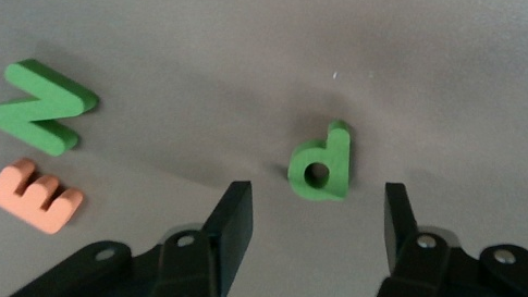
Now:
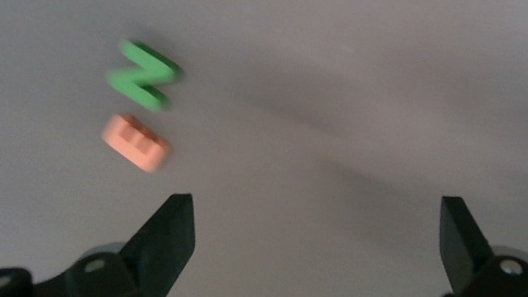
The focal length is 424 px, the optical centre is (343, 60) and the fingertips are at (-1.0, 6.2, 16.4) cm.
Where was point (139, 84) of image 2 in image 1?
[36, 120]
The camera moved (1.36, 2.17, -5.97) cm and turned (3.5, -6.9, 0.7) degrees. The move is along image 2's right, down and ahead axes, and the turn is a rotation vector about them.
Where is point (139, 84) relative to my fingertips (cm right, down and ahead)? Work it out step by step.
In image 1: (36, 120)
Lens distortion: small
Without the rotation = (36, 120) rotated by (-3.5, 6.9, -0.7) degrees = (106, 144)
Disparity in y = 144 - 84 = 60 px
Pixels from centre = 144 - 60 = 84 px
Depth = (focal length · move down - pixels from centre · move ahead) / disparity = (424 · 2.17 - 84 · (-5.97)) / 60 = (920.08 - (-501.48)) / 60 = 1421.56 / 60 = 23.7 cm
Right of the camera = (x - centre x) · depth / focal length = (139 - 343) · 23.7 / 424 = -11.4 cm
Down from the camera = (y - centre y) · depth / focal length = (84 - 60) · 23.7 / 424 = 1.3 cm
Offset = (right, down, depth) - fingertips = (-11.4, 1.3, 23.7) - (-1.0, 6.2, 16.4) = (-10.4, -4.9, 7.3) cm
If I closed now, would that point be between the fingertips? no
